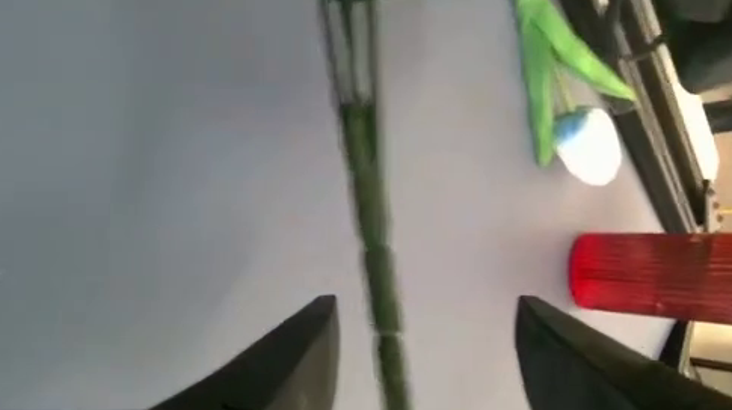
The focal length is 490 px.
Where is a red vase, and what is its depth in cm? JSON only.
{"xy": [695, 278], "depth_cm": 26.1}
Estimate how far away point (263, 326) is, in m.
0.157
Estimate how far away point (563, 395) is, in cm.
8.1
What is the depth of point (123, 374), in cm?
12.9
